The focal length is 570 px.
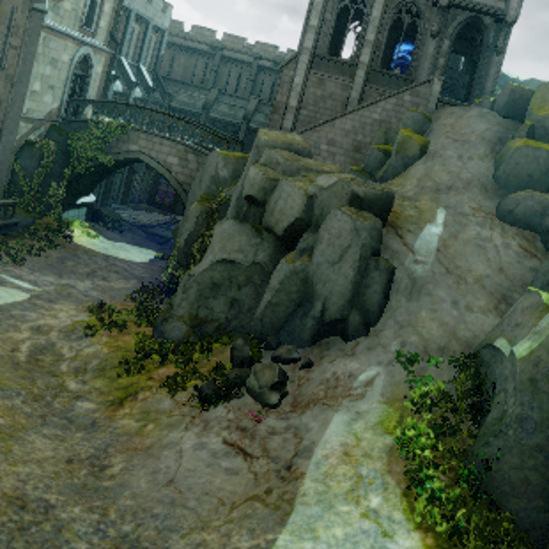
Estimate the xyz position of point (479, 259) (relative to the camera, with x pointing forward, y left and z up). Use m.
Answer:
(19.12, -7.15, 0.56)

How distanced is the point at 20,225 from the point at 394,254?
18.9 metres

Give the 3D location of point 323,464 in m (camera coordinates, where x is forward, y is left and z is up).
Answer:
(13.82, -1.22, -4.23)

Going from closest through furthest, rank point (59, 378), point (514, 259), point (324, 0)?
1. point (59, 378)
2. point (514, 259)
3. point (324, 0)

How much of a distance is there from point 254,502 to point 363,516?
2.34 metres

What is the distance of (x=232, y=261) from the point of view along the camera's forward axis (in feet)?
67.3

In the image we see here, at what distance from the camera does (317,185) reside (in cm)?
1854

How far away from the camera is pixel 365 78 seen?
3050 centimetres

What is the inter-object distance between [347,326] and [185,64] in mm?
41121

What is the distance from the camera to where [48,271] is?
26125 mm

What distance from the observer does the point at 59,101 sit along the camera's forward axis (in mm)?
30830

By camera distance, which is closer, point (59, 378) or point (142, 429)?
point (142, 429)

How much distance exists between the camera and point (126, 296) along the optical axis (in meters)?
25.6

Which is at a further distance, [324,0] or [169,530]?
[324,0]

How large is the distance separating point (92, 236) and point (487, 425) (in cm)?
2469

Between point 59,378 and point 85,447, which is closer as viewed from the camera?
point 85,447

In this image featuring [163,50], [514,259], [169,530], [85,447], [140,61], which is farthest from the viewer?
[163,50]

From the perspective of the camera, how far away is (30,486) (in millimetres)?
12866

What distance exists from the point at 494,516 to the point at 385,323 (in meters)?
6.17

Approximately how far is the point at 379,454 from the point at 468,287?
669 cm

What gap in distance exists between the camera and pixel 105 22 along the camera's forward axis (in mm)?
32597

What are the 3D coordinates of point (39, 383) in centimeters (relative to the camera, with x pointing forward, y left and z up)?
(1759, 640, -283)

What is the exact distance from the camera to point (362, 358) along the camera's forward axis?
53.8ft
